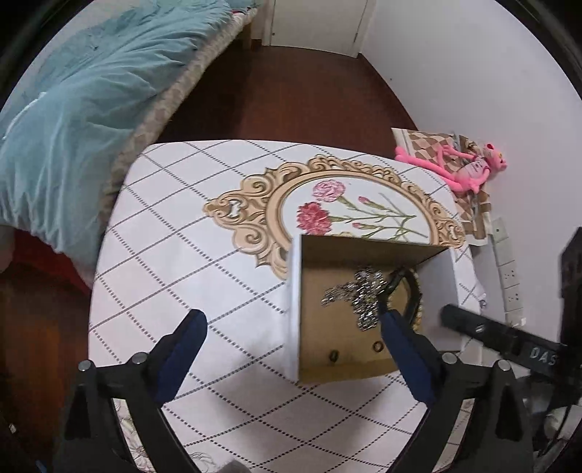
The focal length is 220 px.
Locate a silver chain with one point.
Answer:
[364,295]

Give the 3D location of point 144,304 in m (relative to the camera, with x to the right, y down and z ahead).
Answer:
(-0.165, 0.063, 0.203)

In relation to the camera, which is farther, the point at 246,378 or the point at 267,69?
the point at 267,69

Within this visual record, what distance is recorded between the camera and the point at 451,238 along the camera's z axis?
0.295 meters

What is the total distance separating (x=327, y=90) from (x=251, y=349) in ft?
4.926

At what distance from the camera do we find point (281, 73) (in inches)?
47.56

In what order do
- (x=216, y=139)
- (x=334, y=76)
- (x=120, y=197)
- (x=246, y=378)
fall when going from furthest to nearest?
(x=334, y=76)
(x=216, y=139)
(x=120, y=197)
(x=246, y=378)

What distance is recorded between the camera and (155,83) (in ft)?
0.937

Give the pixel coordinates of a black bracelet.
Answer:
(409, 282)

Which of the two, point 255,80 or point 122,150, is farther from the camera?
point 255,80

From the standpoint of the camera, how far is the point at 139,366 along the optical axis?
61 mm

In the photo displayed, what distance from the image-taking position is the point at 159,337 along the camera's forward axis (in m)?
0.194

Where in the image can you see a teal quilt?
[73, 109]

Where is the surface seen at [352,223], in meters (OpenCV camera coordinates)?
(0.076, -0.030, 0.276)

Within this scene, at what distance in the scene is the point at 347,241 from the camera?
0.645 ft

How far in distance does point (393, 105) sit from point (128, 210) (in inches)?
63.96

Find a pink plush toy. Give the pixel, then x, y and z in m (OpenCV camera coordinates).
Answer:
[469, 167], at (0.655, -0.294, 0.593)

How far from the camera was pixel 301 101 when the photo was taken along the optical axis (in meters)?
1.081

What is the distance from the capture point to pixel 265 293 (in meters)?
0.230

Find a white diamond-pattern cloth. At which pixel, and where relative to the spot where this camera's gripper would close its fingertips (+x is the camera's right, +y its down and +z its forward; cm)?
(189,262), offset (-11.4, -1.8, 9.9)

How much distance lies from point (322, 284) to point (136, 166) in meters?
0.321

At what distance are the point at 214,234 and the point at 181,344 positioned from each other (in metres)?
0.177

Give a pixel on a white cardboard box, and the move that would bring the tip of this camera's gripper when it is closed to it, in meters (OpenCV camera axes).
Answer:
(295, 306), offset (0.003, 0.008, 0.029)
